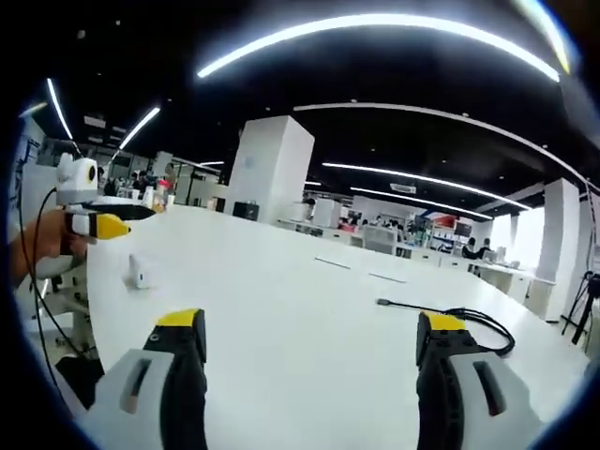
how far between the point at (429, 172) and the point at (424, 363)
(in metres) 5.112 m
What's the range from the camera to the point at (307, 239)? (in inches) 41.5 in
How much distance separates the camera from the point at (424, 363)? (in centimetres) 6.5 cm
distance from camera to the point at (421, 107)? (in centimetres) 213.9 cm
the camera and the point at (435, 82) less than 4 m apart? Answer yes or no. yes
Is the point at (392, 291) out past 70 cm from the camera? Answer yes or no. no
